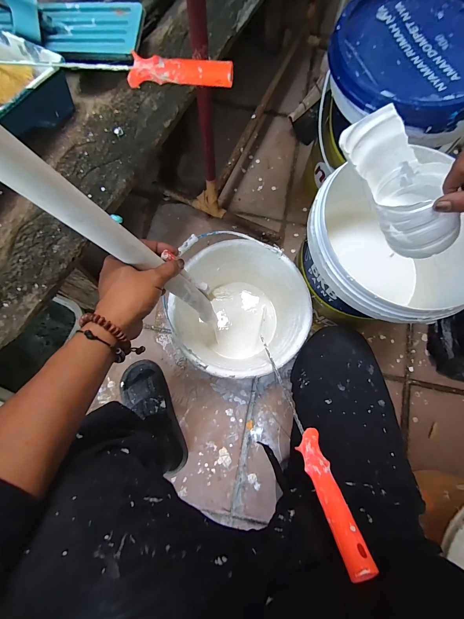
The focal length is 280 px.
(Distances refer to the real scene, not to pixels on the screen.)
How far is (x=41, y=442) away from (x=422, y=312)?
1.638 ft

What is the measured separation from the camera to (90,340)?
27.0 cm

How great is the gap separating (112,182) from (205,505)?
29.56 inches

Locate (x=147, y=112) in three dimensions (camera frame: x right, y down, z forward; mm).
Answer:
(-167, -389, 545)

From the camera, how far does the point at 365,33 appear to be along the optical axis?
1.679 ft

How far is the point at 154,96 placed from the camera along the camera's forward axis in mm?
550

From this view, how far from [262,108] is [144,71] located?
506 millimetres

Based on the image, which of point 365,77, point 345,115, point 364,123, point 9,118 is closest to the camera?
point 364,123

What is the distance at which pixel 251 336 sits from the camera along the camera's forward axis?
2.403ft

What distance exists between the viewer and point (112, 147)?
526 millimetres

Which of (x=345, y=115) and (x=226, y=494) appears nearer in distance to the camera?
(x=345, y=115)

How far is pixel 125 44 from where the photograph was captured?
19.79 inches

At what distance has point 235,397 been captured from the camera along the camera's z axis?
0.727 m

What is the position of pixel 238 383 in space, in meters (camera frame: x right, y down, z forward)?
(0.016, 0.199, 0.738)

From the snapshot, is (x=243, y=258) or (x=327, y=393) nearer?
(x=327, y=393)

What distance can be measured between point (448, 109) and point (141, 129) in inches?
21.54

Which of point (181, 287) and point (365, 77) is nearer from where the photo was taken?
point (181, 287)

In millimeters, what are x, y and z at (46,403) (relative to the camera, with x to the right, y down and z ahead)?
(-151, 77, 225)

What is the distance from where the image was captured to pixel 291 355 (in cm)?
55.2

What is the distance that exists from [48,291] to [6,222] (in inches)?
4.95

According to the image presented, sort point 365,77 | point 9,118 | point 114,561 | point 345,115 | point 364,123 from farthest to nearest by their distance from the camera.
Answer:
point 345,115, point 365,77, point 9,118, point 364,123, point 114,561

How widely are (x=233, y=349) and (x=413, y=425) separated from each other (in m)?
0.509

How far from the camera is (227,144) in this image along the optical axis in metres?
0.904
